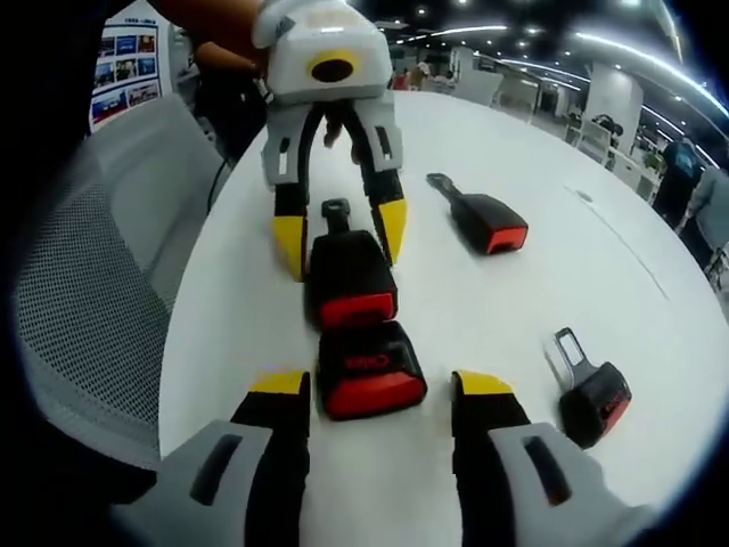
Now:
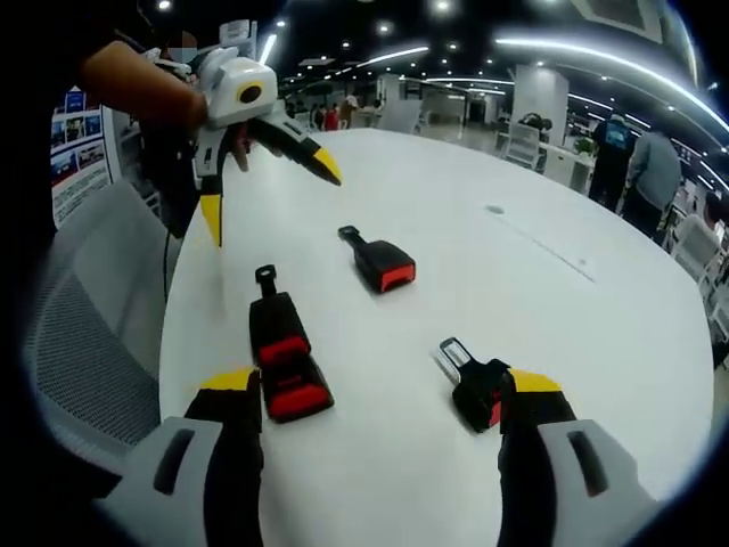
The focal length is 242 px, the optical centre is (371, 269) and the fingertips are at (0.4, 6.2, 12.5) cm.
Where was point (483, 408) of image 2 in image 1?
[597, 422]
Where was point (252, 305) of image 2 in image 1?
[317, 241]
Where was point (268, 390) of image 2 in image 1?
[326, 375]
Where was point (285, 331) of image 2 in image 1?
[364, 284]
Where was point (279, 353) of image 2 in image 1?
[351, 315]
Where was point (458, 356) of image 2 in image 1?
[572, 352]
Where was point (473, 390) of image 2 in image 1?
[589, 398]
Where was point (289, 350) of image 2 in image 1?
[367, 311]
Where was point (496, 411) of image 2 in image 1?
[607, 426]
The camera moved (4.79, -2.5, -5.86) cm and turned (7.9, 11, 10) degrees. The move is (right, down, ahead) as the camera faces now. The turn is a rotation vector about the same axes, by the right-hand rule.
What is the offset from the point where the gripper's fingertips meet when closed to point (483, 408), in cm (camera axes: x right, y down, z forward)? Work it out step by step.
Match in image 1: (597, 422)
Lens distortion: too large to triangulate
Estimated depth ≈ 14.0 cm
Right of the camera ≈ 8.1 cm
Down from the camera ≈ 10.1 cm
Offset = (right, down, depth) - fingertips = (8.1, 10.1, 14.0) - (0.4, 6.2, 12.5) = (7.7, 3.9, 1.5) cm
Between the fingers? no
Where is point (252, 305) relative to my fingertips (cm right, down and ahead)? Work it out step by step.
Match in image 1: (317, 241)
Lens distortion: too large to triangulate
Estimated depth ≈ 22.7 cm
Right of the camera ≈ -12.3 cm
Down from the camera ≈ 3.8 cm
Offset = (right, down, depth) - fingertips = (-12.3, 3.8, 22.7) - (0.4, 6.2, 12.5) = (-12.7, -2.4, 10.2) cm
Between the fingers? no
